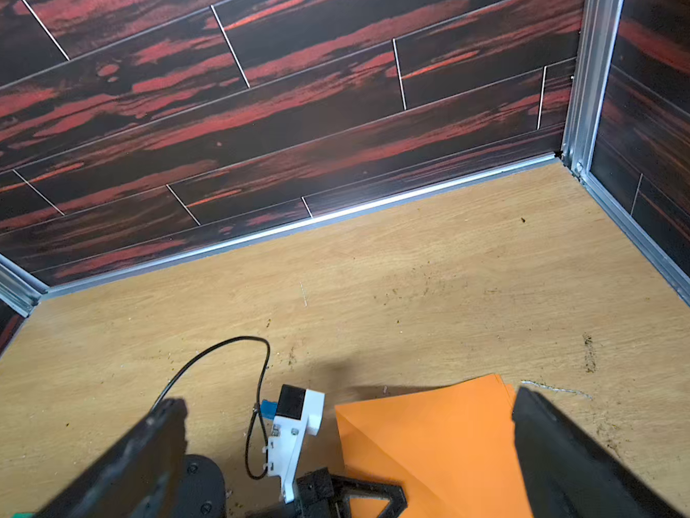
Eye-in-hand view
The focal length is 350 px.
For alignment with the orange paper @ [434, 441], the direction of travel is right.
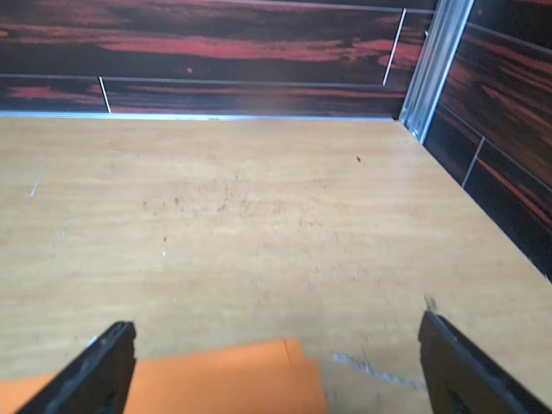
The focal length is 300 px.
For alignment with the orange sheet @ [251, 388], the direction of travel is left.
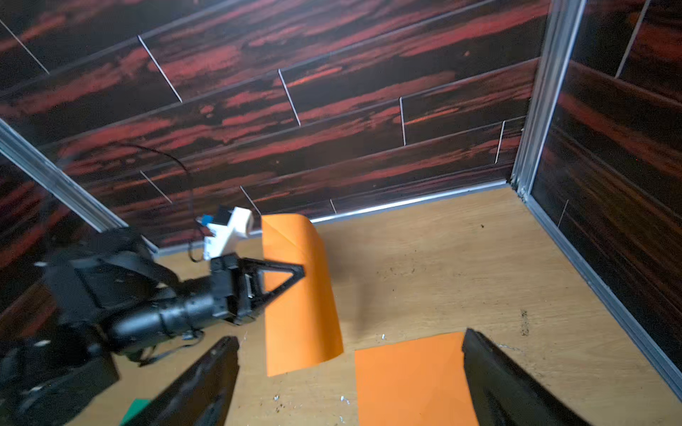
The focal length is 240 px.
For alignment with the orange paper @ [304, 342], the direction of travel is left.
